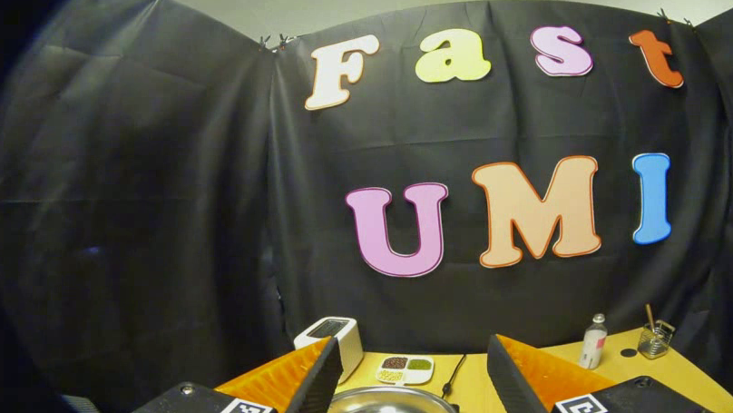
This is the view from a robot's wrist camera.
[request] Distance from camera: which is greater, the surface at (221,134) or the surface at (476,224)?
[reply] the surface at (221,134)
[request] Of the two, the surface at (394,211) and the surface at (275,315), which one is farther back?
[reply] the surface at (275,315)
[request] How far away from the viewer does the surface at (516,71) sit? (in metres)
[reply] about 0.643 m
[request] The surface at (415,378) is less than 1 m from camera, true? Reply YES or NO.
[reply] YES
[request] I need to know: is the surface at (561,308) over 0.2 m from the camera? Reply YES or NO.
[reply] YES
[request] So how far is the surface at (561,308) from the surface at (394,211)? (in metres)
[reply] about 0.546 m
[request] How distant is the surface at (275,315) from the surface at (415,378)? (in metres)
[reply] about 0.534 m
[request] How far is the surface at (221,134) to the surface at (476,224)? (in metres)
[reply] about 0.843 m
